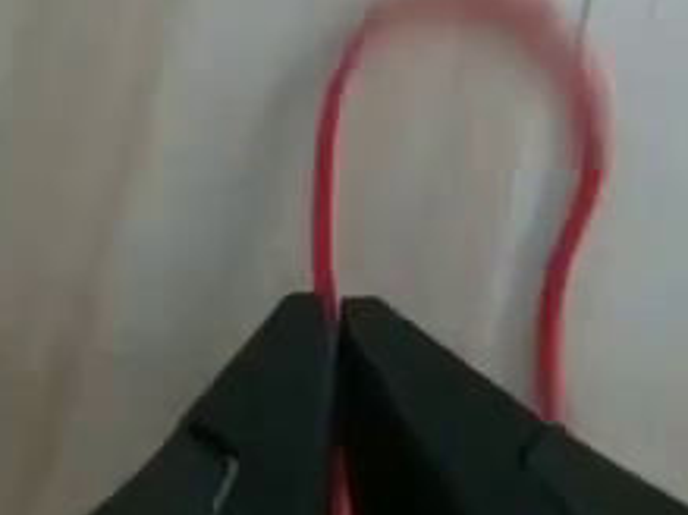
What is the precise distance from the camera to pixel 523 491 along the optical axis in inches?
2.72

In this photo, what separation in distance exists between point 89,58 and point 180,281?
28 mm

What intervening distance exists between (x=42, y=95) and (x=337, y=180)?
0.117 feet

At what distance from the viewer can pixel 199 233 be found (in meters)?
0.117

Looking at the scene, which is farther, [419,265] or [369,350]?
[419,265]

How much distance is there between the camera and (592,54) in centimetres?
12.9

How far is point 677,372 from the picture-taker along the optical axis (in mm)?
127

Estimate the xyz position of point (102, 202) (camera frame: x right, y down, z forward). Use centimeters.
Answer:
(-2.8, -0.6, 11.5)

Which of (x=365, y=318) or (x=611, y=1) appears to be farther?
(x=611, y=1)

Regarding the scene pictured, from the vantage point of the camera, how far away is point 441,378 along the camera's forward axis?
8.7cm

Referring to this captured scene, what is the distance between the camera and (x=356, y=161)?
0.122 m

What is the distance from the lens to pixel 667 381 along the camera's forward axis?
12.7cm

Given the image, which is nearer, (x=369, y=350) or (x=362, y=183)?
(x=369, y=350)

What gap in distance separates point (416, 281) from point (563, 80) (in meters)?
0.032

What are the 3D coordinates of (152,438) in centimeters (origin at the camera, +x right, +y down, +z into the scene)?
(-2.1, 2.0, 11.4)

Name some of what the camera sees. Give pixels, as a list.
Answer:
- red rubber band [469, 89]

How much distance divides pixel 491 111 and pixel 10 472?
7.0 centimetres

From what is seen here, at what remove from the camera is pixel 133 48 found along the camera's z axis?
11.8cm
